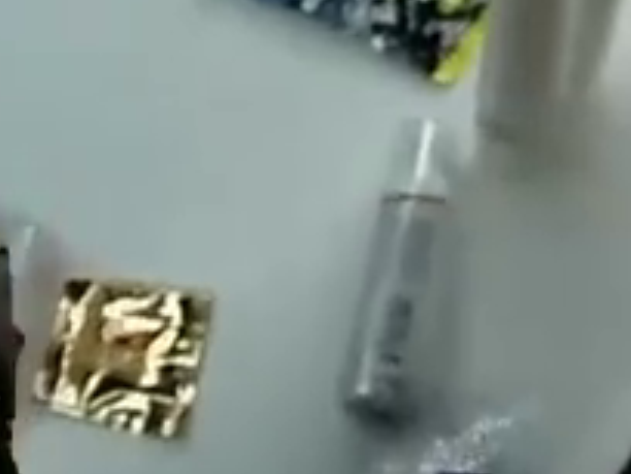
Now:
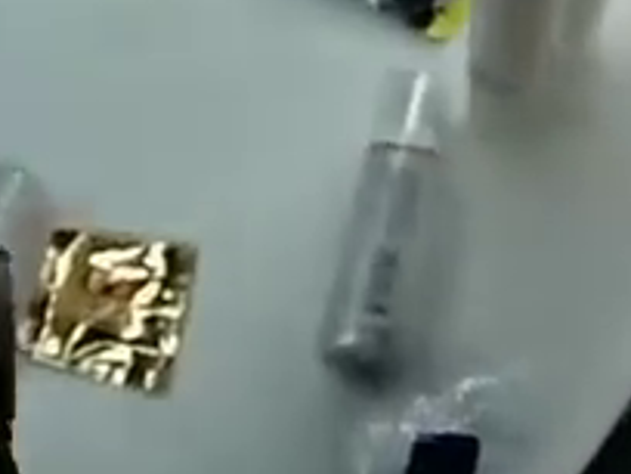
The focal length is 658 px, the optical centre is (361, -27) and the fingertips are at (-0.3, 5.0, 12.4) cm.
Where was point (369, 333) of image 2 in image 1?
[384, 382]
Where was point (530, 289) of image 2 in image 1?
[541, 332]
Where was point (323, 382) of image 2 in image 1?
[341, 428]
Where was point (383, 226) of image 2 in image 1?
[396, 275]
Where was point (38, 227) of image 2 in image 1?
[51, 279]
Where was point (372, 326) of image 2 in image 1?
[387, 376]
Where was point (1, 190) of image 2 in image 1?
[13, 244]
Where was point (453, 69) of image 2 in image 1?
[460, 116]
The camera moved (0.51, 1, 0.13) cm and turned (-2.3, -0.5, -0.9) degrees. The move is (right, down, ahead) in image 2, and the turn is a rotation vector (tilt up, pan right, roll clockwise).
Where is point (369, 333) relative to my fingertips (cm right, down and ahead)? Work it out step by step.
Match in image 1: (384, 382)
Lens distortion: too large to triangulate
Estimated depth ≈ 18.4 cm
Right of the camera ≈ 0.2 cm
Down from the camera ≈ 11.2 cm
From the fingertips = (right, down, depth) − fingertips = (0.2, 11.2, 18.4) − (-0.3, 5.0, 12.4) = (0.5, 6.2, 6.0) cm
Between the fingers? no
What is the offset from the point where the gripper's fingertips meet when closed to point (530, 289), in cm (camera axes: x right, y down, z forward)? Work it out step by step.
Match in image 1: (541, 332)
Lens distortion: too large to triangulate
Estimated depth ≈ 21.6 cm
Right of the camera ≈ 6.2 cm
Down from the camera ≈ 11.6 cm
From the fingertips = (right, down, depth) − fingertips = (6.2, 11.6, 21.6) − (-0.3, 5.0, 12.4) = (6.5, 6.6, 9.2) cm
Between the fingers? no
